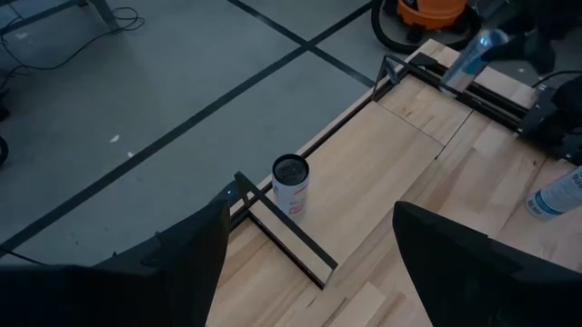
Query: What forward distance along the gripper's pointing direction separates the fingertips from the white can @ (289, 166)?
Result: 313 mm
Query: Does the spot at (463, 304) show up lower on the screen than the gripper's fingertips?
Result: Yes
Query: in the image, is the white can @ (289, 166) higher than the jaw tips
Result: Yes
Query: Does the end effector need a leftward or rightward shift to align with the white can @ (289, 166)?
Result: Left
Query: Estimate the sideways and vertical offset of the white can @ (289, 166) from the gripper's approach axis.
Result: 16 mm to the left / 94 mm down
